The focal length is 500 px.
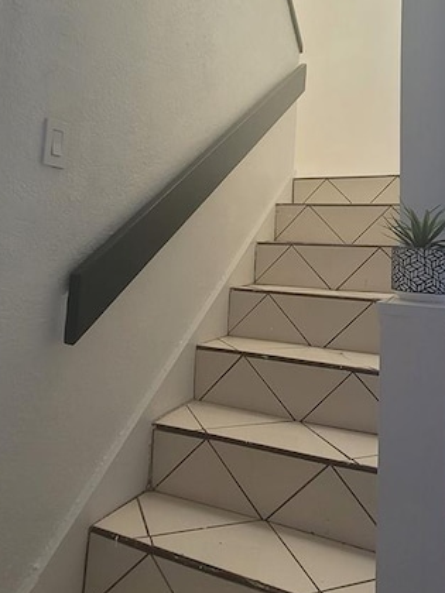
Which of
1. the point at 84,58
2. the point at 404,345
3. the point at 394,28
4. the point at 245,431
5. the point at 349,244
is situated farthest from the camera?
the point at 394,28

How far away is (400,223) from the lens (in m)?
0.95

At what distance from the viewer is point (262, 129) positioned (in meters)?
2.02

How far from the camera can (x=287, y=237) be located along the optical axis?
7.77ft

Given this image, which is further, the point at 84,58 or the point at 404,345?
the point at 84,58

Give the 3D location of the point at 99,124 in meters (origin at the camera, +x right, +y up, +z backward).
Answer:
(-0.31, 0.44, -1.22)

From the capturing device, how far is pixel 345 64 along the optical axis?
2850 millimetres

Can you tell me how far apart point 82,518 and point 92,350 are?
383 mm

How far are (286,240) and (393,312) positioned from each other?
1.56 metres

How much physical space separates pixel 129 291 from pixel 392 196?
1607 mm

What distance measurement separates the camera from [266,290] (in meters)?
1.91

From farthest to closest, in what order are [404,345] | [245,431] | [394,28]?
[394,28] → [245,431] → [404,345]

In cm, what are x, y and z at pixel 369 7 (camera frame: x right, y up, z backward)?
(91, 180, -272)

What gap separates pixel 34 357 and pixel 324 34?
273 cm

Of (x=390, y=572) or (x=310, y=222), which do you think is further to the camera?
(x=310, y=222)

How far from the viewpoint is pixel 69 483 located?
1296 millimetres

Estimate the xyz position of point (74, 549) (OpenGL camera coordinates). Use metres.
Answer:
(-0.33, -0.55, -1.31)

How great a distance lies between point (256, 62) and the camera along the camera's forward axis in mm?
2059

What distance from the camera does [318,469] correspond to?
4.25 ft

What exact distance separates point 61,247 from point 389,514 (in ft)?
2.77

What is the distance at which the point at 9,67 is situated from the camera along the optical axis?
965 millimetres

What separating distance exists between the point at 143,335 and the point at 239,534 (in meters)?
0.55
